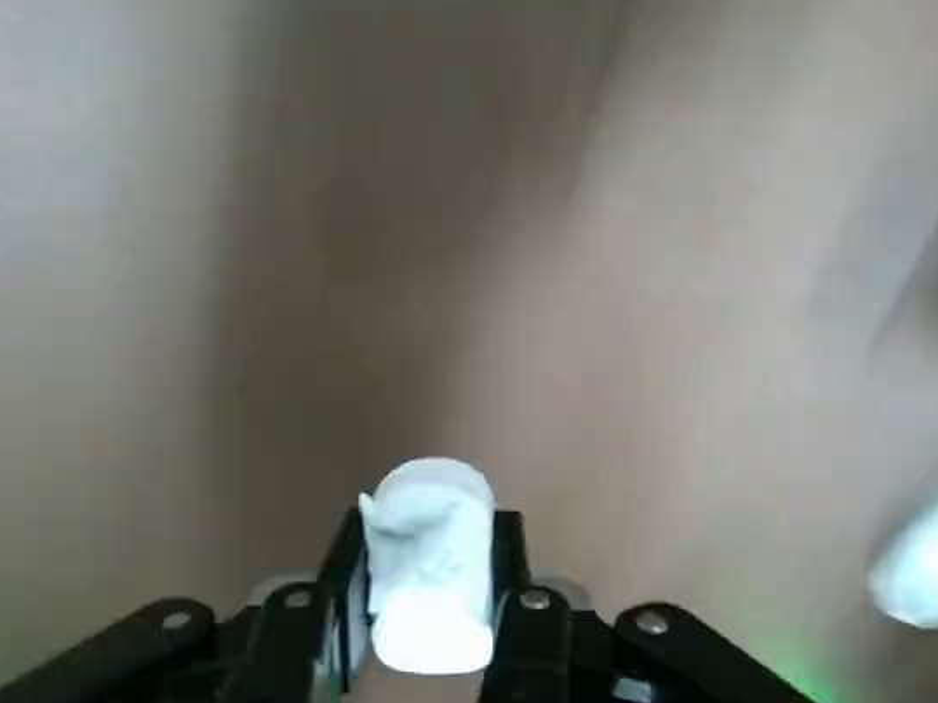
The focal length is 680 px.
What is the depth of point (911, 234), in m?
0.418
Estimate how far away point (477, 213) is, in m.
0.355
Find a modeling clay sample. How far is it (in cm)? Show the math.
Location: (432, 568)
Opposite edges: (427, 458), (427, 674)
Span in pixels = 674 − 458 = 216 px
True span ≈ 4.5 cm
Depth = focal length × true span / span in pixels = 680 × 4.5 / 216 = 14.2 cm
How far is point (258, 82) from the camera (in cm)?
30.7
